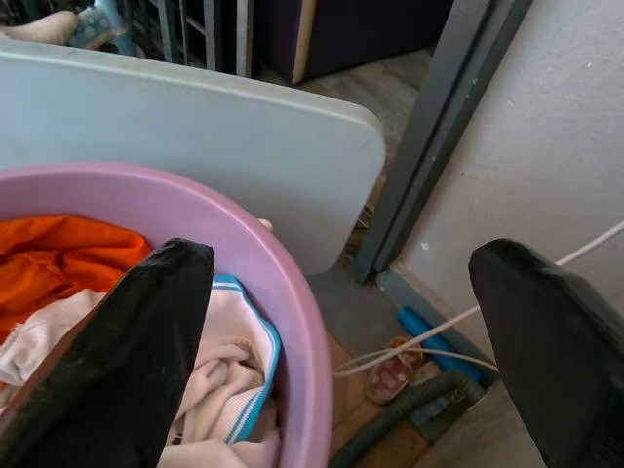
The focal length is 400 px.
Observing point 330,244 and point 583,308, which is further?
point 330,244

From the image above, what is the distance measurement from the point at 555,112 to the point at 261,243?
0.48 m

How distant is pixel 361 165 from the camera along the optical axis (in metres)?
0.32

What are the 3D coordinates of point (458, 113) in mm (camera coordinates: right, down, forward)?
(225, -178, 599)

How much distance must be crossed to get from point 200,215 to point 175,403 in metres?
0.24

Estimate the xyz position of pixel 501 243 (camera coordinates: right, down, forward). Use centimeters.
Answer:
(4.7, 0.3, 9.6)

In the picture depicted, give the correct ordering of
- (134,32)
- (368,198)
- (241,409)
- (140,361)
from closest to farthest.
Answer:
(140,361)
(241,409)
(368,198)
(134,32)

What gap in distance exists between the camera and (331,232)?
0.37 metres

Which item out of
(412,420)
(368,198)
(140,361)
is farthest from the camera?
(412,420)

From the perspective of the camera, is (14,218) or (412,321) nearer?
(14,218)

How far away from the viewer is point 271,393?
0.28 m

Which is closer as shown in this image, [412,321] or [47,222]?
[47,222]

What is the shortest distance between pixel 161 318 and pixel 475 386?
827 millimetres

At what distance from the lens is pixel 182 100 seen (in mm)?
304

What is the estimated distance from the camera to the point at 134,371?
62 mm

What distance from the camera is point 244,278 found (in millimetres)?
317

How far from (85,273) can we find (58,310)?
0.145 ft

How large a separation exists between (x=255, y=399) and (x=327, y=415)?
6.3 cm

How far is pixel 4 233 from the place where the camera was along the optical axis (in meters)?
0.28

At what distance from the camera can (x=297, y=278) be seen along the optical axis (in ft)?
0.89

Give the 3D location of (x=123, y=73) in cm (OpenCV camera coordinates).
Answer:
(-14.2, -11.8, 29.5)

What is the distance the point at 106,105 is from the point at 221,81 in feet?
0.31

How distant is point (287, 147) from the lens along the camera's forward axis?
12.66 inches
